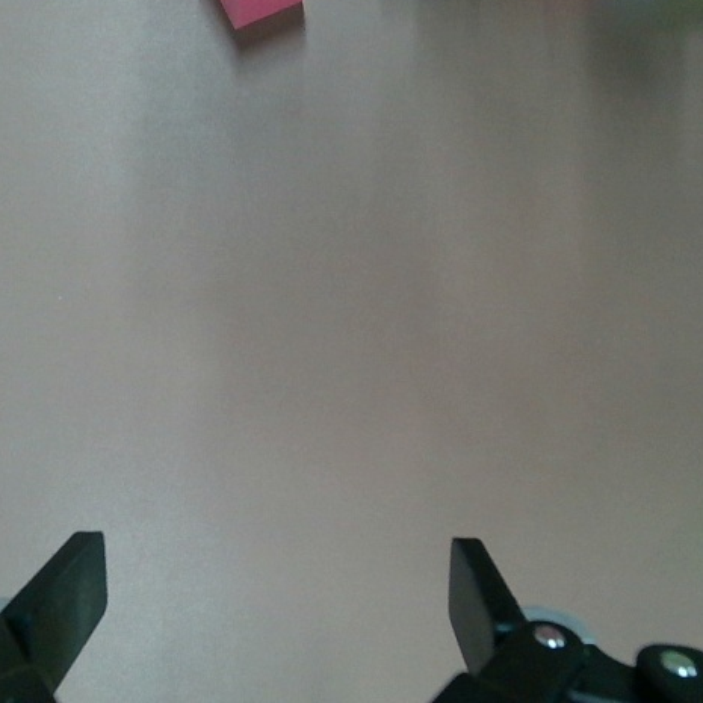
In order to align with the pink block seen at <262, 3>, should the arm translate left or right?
Left.
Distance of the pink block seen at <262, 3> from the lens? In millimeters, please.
423 mm.
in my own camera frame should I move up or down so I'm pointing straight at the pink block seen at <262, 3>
Up.
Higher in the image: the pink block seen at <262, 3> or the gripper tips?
The pink block seen at <262, 3>.
